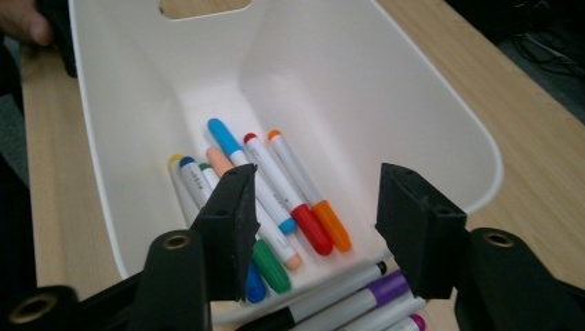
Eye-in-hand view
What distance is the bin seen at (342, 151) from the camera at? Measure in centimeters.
Estimated at 29.8 cm.
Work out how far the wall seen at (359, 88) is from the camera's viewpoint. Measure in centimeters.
I'd estimate 24.5 cm.
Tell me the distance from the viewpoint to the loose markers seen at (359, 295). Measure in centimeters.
Somewhere near 23.5 cm.
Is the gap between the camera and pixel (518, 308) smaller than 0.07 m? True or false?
true
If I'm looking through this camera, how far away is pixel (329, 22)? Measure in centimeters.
I'd estimate 25.4 cm.
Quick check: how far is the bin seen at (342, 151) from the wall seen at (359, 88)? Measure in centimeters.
Roughly 7.2 cm.
